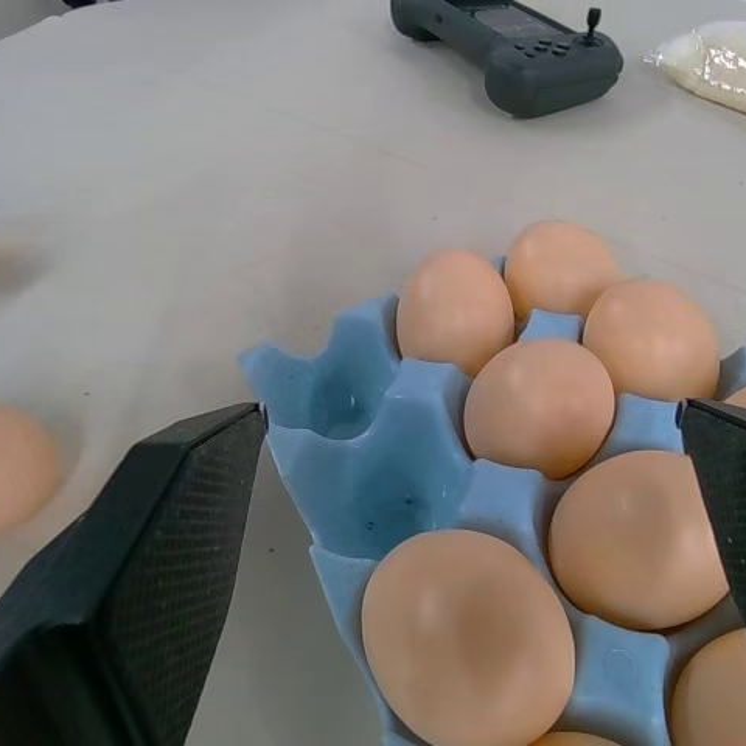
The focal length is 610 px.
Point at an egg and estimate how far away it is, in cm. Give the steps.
Location: (468, 637)
Opposite edges: (364, 637), (572, 637)
Size in the image = 572 - 364 = 208 px
True size ≈ 4.4 cm
Distance from the camera = focal length × true size / size in the image = 610 × 4.4 / 208 = 12.9 cm
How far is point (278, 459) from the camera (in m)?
0.17
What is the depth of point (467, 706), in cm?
11.7
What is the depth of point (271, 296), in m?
0.27
